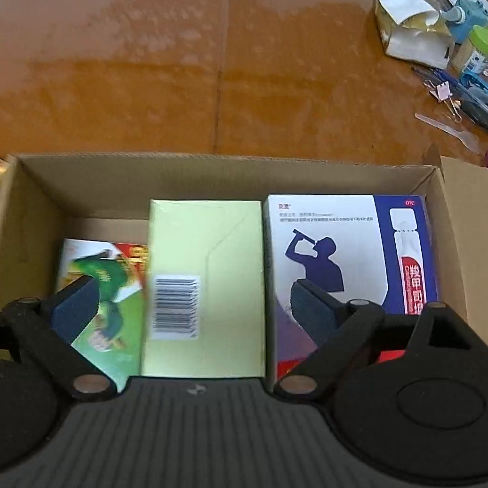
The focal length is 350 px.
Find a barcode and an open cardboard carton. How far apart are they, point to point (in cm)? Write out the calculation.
Barcode: at (175, 307), depth ~ 18.1 cm
Open cardboard carton: at (20, 217), depth ~ 19.6 cm
Difference in the image plane ~ 10.7 cm
Depth difference = 19.6 - 18.1 = 1.5 cm
Total distance = sqrt(difference in the image plane**2 + depth difference**2) = sqrt(10.7**2 + 1.5**2) = 10.8 cm
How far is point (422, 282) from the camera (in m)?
0.18
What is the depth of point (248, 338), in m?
0.17
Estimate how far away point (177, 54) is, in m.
0.36
